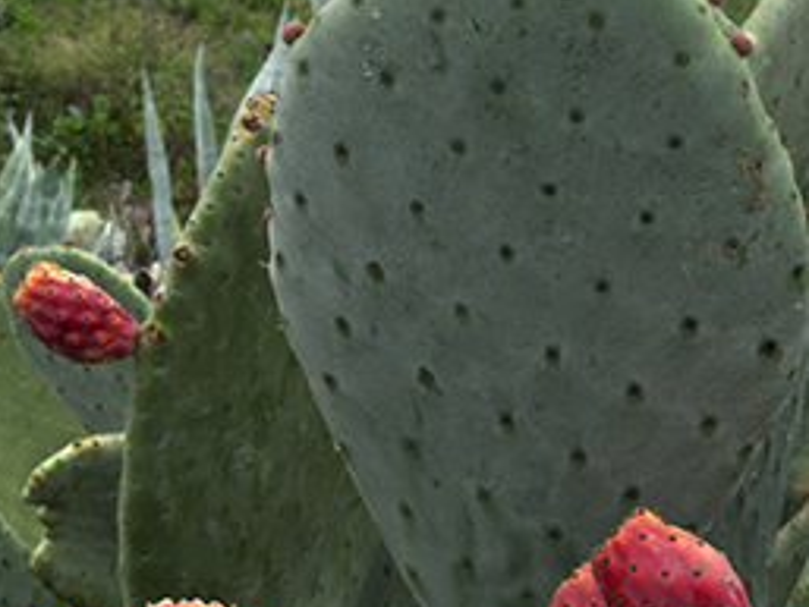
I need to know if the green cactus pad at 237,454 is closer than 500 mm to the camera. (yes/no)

No.

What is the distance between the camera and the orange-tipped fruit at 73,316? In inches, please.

Relative to the camera, the orange-tipped fruit at 73,316 sits at a depth of 42.3 in.

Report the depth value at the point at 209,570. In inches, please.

The point at 209,570 sits 42.5 in from the camera.

